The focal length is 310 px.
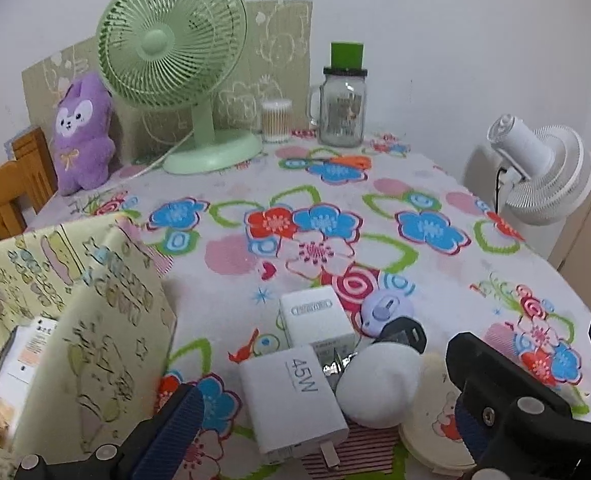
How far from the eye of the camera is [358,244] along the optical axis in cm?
28.9

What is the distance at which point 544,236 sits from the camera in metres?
0.951

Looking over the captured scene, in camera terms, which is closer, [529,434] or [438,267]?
[529,434]

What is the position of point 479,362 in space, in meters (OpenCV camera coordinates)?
(0.055, 0.035, 0.077)

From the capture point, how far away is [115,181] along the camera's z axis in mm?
478

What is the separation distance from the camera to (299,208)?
348mm

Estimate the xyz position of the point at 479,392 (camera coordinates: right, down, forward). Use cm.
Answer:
(4.8, 3.9, 6.5)

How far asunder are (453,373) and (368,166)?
1.302 feet

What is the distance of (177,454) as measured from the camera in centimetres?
7.9

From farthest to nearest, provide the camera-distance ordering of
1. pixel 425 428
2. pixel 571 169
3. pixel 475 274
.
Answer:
pixel 571 169, pixel 475 274, pixel 425 428

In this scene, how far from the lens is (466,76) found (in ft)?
1.966

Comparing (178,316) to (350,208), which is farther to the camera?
(350,208)

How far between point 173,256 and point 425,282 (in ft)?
0.757

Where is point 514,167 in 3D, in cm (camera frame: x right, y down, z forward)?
(49.7, -19.6, 58.7)

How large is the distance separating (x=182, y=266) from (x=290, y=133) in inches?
14.96

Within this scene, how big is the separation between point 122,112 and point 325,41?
0.409 metres

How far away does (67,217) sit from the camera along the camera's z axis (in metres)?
0.395

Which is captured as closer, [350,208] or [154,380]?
[154,380]

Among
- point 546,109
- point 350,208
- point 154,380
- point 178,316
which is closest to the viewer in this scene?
point 154,380

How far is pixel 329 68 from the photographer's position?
1.498ft

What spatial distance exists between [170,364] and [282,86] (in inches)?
21.56

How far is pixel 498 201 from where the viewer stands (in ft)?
2.094

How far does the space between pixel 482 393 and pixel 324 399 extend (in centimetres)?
9.6
